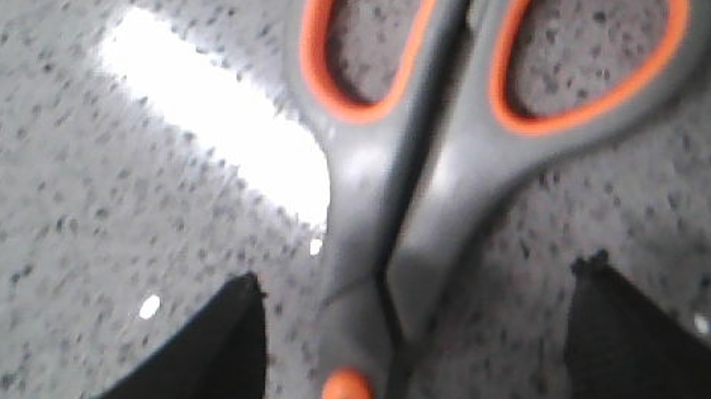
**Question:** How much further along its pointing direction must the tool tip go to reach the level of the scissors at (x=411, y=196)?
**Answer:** 33 millimetres forward.

